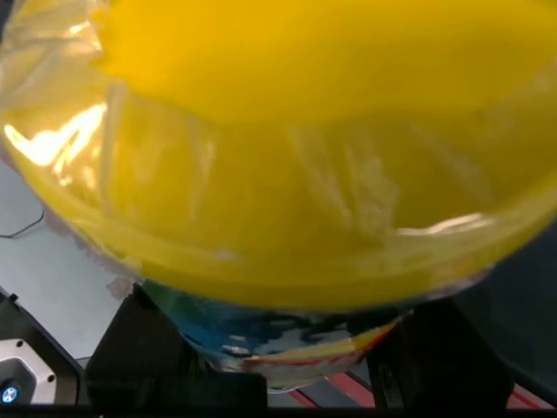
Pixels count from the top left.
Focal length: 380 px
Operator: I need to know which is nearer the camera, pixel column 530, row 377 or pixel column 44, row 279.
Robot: pixel column 530, row 377
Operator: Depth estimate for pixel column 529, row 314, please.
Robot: 25 centimetres
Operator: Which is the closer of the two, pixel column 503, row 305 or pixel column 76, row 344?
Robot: pixel column 503, row 305
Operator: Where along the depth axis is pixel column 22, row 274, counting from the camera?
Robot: 130 centimetres
